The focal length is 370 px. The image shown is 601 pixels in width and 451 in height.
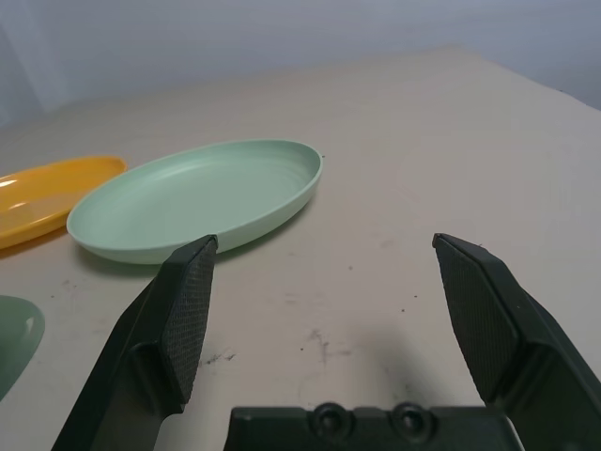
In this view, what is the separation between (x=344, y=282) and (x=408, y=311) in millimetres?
40

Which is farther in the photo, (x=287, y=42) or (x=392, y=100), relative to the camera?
(x=287, y=42)

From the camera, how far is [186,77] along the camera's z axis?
0.821 metres

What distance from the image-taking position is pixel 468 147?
0.328m

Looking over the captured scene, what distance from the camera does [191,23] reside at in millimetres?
771

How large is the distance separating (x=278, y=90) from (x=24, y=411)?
1.921 feet

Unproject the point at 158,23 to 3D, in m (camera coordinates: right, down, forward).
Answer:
(-0.290, -0.425, 0.773)

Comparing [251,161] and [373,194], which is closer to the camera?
[373,194]

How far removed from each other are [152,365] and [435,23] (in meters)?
0.883

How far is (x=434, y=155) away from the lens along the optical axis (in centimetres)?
32.6

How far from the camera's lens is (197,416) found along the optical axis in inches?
5.93

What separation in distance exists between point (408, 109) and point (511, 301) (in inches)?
16.03

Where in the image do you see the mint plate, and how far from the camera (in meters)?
[202,197], 0.322 meters

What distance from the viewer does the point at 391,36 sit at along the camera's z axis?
77.8cm

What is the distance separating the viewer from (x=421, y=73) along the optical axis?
597 mm

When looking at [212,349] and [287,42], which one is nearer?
[212,349]

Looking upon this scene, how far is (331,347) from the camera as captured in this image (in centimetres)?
17.1

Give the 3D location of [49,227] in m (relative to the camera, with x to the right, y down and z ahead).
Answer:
(-0.204, 0.002, 0.303)
